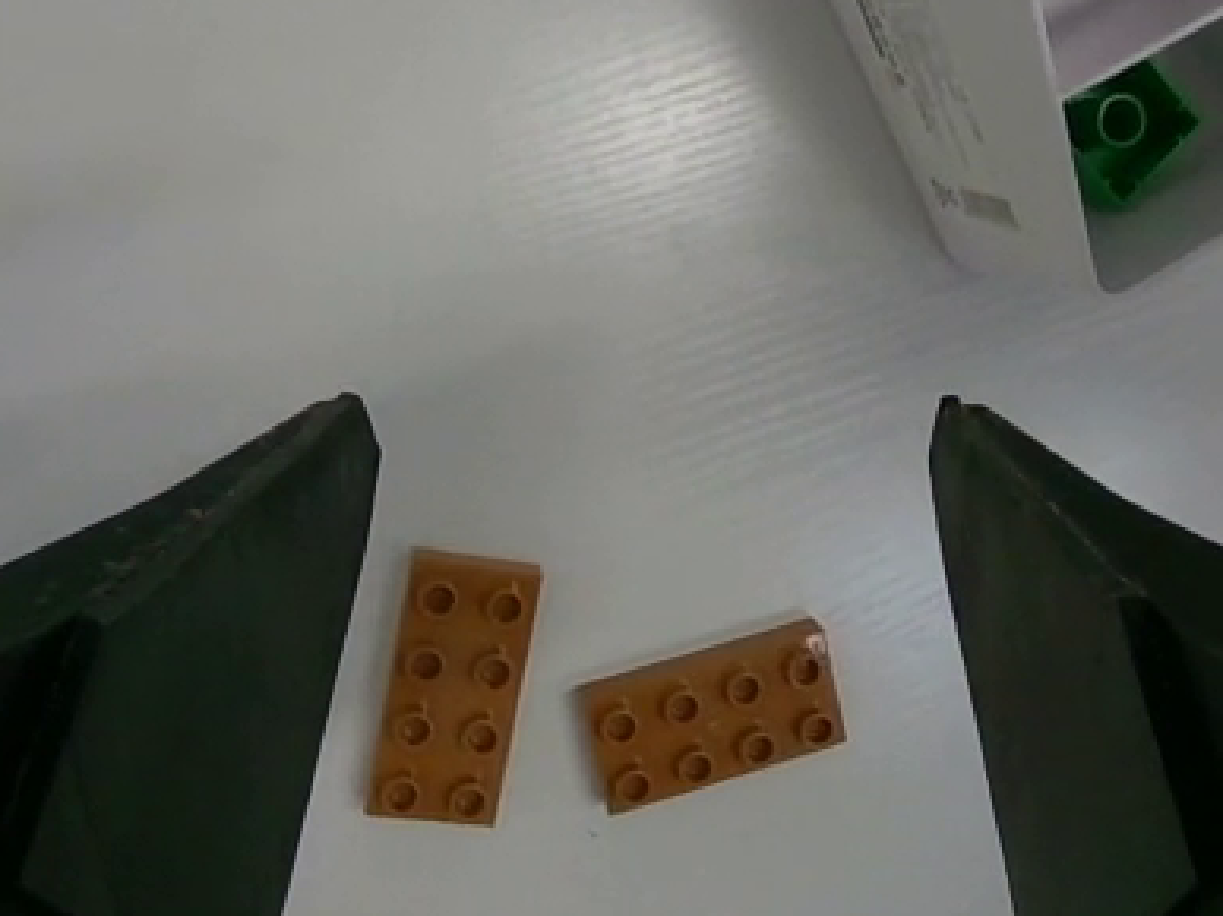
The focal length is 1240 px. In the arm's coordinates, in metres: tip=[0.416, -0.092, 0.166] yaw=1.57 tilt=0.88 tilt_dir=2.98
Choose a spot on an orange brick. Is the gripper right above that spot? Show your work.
Orange brick: pixel (472, 608)
Spot straight below the gripper: (548, 351)
Gap right in the image ≈ -0.019 m
Gap up in the image ≈ -0.060 m
Image right, in the arm's axes = (cos(yaw), sin(yaw)) = (cos(1.57), sin(1.57)) = (0.001, 1.000)
Image up, in the arm's axes = (-sin(yaw), cos(yaw)) = (-1.000, 0.001)
Move = gap right × image right + gap up × image up = -0.019 × (0.001, 1.000) + (-0.060) × (-1.000, 0.001) = (0.060, -0.019) m
New position = tip + move = (0.416, -0.092) + (0.060, -0.019) = (0.476, -0.111) m
Distance to move = √(0.060² + (-0.019)²) = 0.063 m
Lined up (within 0.02 m)? 0.063 ≥ 0.02, so no
